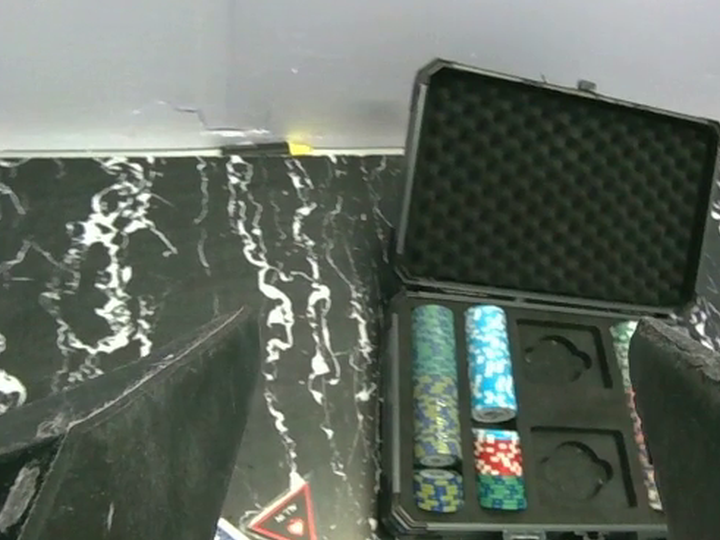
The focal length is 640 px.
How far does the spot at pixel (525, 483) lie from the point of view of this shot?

Roughly 51 cm.

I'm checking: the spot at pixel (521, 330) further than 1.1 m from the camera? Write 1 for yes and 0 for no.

0

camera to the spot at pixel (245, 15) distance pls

Roughly 60 cm.

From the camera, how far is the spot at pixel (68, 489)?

Roughly 8 cm.

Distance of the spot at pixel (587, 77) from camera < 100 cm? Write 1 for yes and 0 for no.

1

